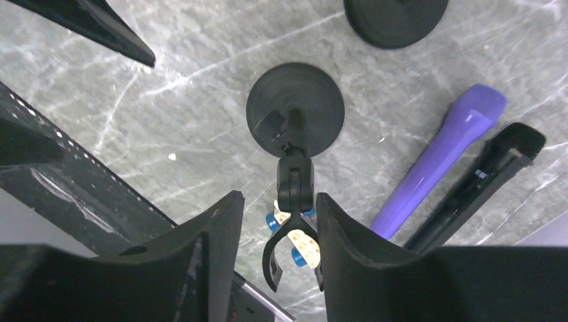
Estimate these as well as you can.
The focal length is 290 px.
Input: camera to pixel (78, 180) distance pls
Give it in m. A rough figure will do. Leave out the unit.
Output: 0.37
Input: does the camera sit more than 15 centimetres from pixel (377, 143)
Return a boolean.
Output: true
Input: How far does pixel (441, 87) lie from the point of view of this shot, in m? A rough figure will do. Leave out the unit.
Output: 0.34
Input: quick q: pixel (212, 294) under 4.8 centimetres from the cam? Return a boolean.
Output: false
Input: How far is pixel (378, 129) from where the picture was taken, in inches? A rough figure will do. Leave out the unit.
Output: 14
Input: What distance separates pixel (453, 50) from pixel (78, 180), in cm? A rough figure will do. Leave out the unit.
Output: 49
